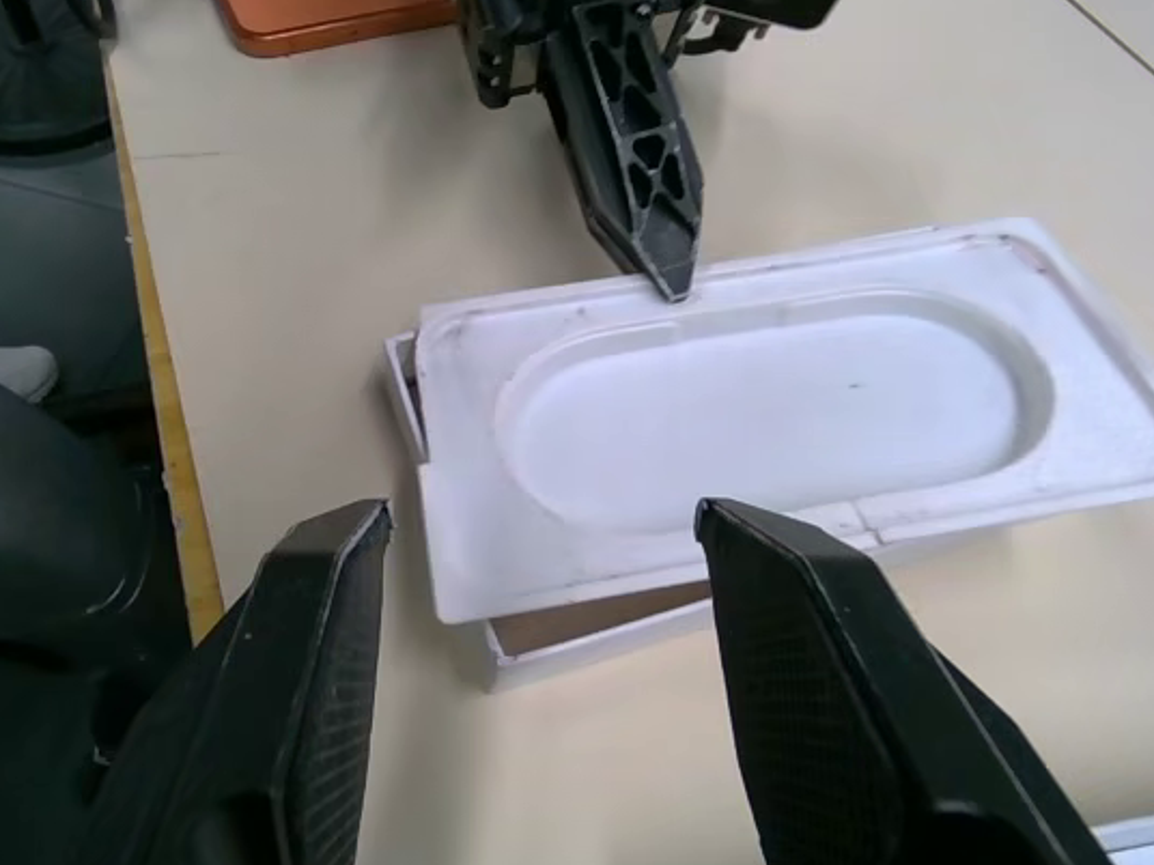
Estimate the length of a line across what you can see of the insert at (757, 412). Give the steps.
Real size ≈ 16.2 cm
Edge pixels: (420, 470), (1135, 348)
Size in the image = sqrt((1135 - 420)^2 + (470 - 348)^2) = 725 px
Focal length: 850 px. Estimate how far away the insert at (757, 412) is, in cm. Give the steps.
Depth = focal length * real size / size in the image = 850 * 16.2 / 725 = 19.0 cm
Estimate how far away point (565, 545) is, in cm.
17.6
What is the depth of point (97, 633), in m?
0.431
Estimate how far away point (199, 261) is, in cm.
26.3
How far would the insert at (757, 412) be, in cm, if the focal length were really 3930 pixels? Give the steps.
Depth = focal length * real size / size in the image = 3930 * 16.2 / 725 = 87.8 cm
